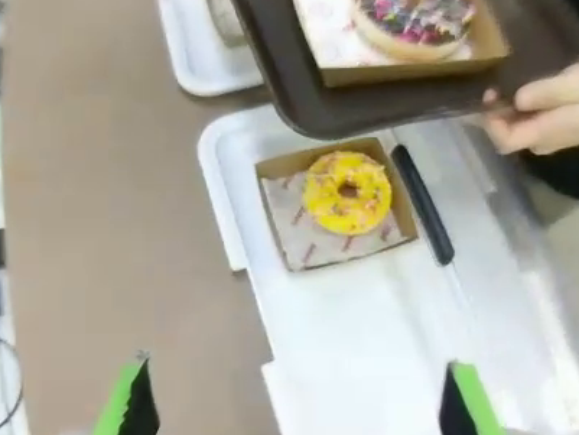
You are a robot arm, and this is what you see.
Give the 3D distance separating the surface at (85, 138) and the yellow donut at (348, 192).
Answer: 32.4 cm.
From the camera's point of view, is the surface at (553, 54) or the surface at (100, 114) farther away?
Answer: The surface at (100, 114).
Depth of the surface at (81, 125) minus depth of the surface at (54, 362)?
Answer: 11.5 cm.
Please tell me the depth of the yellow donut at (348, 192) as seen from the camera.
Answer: 55.5 cm.
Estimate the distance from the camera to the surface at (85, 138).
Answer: 60.4 cm.
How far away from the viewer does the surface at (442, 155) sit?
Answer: 59.8 cm.
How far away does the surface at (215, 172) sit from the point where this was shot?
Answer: 56.0 cm.
